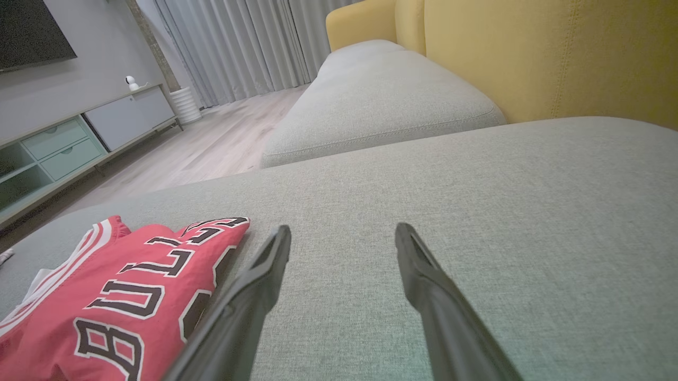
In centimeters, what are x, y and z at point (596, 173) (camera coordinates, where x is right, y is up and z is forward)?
(23.7, 3.6, 23.2)

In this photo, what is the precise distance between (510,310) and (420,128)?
17.92 inches

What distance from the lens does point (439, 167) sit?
293 mm

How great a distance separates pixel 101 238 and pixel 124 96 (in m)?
2.618

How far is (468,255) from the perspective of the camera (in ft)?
0.614

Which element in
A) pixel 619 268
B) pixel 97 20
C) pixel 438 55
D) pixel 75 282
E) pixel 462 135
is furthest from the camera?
pixel 97 20

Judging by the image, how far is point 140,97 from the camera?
7.513ft

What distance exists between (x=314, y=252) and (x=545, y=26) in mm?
549

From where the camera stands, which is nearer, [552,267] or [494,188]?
[552,267]

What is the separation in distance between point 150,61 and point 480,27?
3.479 meters

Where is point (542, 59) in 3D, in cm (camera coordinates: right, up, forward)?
(36.0, 27.3, 45.0)

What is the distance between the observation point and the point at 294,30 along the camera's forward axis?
121.24 inches

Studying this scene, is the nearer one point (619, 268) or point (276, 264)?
point (276, 264)

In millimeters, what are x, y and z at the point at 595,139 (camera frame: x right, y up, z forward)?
(292, 83, 287)

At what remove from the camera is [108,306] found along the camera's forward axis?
171 mm

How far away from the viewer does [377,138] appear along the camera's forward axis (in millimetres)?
561

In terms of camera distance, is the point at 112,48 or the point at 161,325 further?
the point at 112,48

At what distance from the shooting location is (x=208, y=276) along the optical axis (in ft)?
0.660

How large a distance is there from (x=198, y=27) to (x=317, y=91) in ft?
10.921

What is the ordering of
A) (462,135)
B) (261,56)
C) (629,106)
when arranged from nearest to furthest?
(462,135)
(629,106)
(261,56)

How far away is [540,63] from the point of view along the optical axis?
0.458 meters

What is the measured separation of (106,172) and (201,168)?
114.8cm

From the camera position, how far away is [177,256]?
0.204 m
